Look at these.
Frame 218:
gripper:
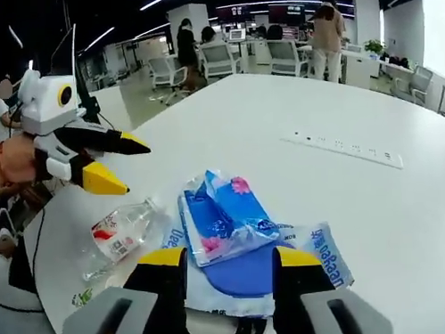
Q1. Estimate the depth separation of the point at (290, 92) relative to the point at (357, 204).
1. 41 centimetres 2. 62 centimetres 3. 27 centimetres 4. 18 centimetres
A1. 1. 41 centimetres

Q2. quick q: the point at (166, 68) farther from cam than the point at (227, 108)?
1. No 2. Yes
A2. 2. Yes

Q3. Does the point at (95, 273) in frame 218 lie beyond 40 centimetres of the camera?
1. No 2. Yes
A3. 1. No

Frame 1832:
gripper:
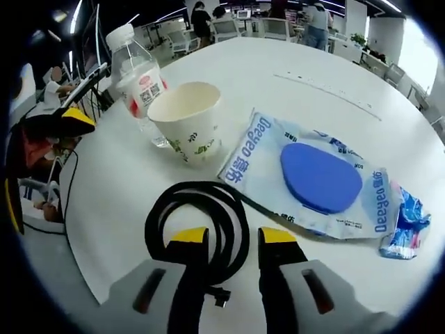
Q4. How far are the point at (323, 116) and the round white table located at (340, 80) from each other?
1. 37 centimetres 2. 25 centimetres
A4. 2. 25 centimetres

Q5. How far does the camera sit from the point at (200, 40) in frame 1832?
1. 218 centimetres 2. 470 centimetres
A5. 1. 218 centimetres

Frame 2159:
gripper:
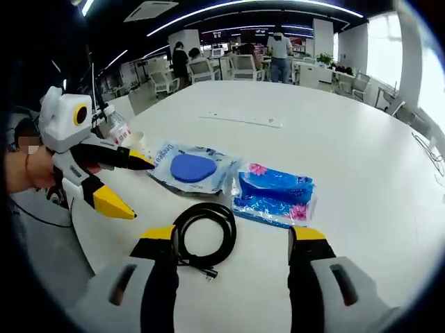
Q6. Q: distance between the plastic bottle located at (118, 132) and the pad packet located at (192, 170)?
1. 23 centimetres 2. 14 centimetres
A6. 1. 23 centimetres

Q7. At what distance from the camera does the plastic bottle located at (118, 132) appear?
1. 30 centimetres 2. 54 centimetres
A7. 1. 30 centimetres

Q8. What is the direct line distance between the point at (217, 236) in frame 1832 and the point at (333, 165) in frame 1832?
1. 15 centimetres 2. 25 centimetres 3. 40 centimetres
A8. 1. 15 centimetres

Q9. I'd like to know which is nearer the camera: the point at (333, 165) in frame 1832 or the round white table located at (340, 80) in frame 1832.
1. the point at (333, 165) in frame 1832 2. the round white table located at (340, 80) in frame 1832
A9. 1. the point at (333, 165) in frame 1832

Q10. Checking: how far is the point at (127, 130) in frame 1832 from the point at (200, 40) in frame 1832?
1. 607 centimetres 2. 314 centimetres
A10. 2. 314 centimetres

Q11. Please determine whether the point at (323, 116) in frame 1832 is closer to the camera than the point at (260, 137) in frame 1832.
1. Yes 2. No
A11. 2. No

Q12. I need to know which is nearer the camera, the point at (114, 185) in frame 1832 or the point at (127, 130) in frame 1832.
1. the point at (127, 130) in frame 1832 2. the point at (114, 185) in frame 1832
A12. 2. the point at (114, 185) in frame 1832

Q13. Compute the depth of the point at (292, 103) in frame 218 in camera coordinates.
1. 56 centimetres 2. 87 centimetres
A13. 1. 56 centimetres

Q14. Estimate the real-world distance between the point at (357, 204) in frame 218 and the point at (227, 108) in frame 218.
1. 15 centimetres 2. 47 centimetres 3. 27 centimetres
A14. 2. 47 centimetres

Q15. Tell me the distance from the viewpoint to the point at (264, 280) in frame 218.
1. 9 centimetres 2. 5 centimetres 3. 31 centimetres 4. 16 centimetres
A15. 4. 16 centimetres

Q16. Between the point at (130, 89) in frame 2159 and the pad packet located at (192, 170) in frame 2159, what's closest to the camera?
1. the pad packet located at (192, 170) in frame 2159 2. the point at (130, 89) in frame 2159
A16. 1. the pad packet located at (192, 170) in frame 2159

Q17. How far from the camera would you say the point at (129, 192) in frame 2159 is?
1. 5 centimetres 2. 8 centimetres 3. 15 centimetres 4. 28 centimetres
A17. 4. 28 centimetres

